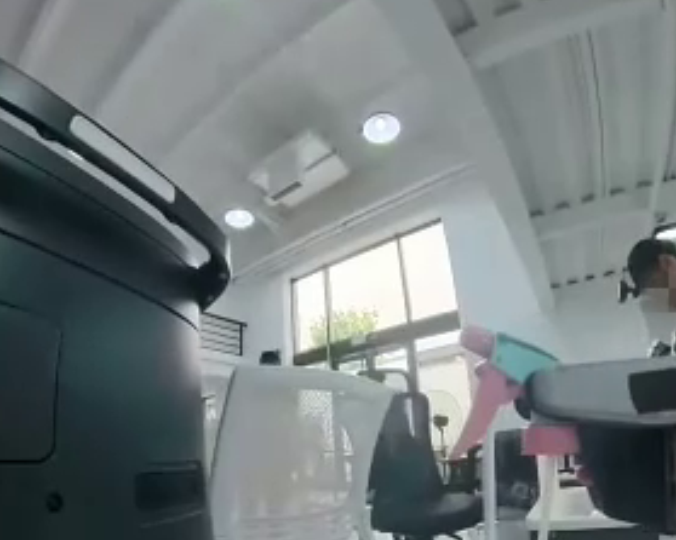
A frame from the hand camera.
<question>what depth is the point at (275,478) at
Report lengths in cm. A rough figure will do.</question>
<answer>around 59 cm</answer>
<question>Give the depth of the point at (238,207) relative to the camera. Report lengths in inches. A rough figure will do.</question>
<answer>around 248 in</answer>
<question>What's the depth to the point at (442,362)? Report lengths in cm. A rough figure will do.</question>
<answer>around 488 cm</answer>
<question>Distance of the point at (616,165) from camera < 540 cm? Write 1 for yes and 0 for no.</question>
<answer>1</answer>
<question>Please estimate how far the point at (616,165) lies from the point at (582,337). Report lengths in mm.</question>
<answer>around 2281 mm</answer>
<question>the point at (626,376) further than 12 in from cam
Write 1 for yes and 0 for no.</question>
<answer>0</answer>
